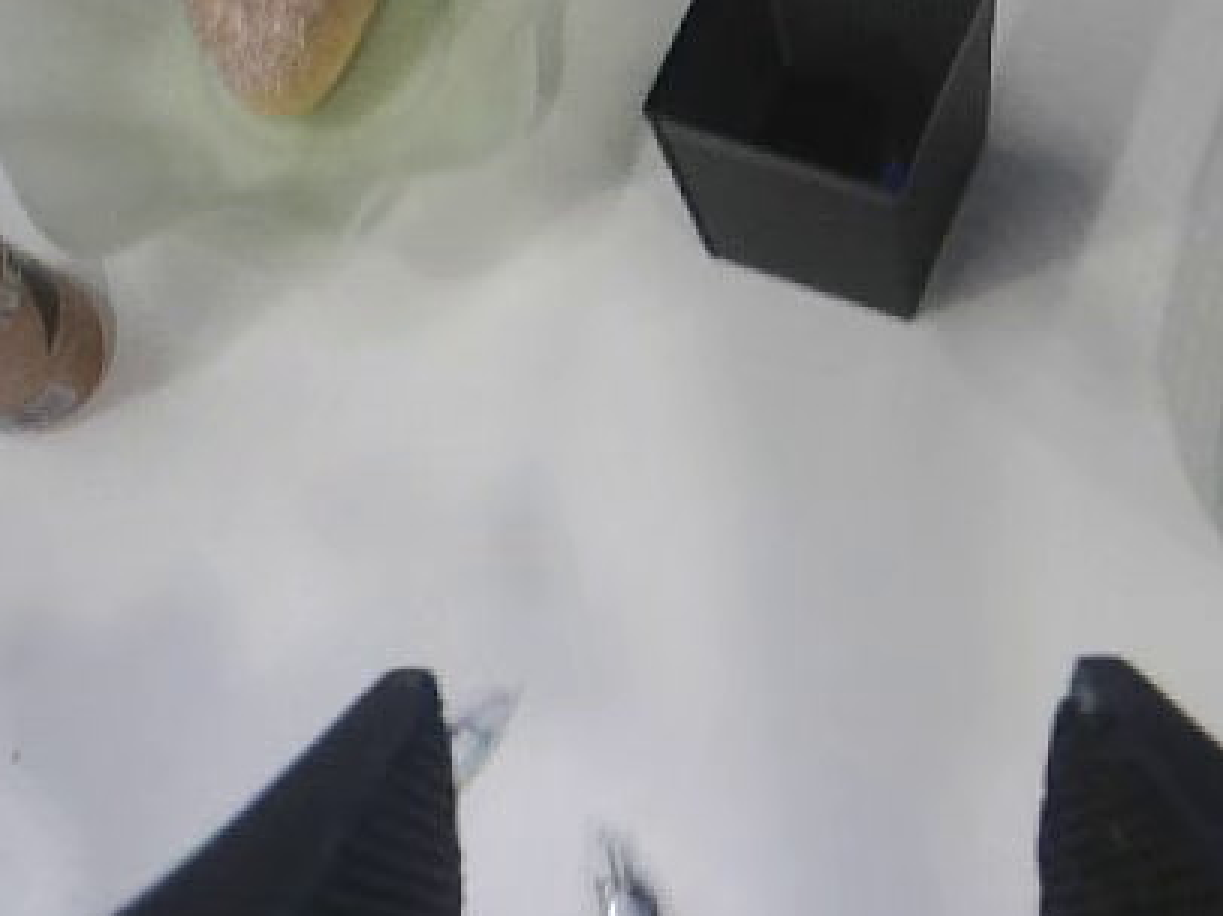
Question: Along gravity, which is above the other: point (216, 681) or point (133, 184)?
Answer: Point (133, 184) is higher.

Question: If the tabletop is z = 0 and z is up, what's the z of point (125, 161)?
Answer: It's 0.019 m up.

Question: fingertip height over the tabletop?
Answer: I'd estimate 0.324 m.

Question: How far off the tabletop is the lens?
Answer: It's 0.446 m up.

